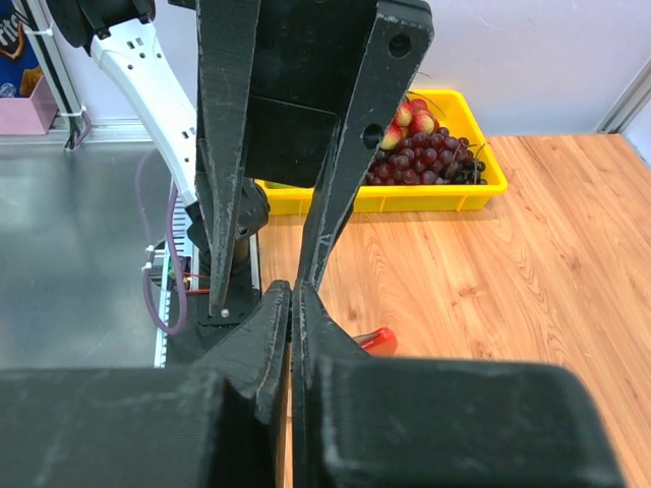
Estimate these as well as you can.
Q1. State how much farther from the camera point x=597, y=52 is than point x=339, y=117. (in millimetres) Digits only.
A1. 606

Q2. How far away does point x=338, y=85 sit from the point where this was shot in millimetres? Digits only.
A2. 172

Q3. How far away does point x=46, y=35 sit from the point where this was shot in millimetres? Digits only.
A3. 591

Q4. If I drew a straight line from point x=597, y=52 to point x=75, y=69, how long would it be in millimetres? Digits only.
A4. 870

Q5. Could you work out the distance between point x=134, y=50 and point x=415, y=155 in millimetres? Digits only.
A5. 395

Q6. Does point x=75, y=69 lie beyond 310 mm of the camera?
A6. Yes

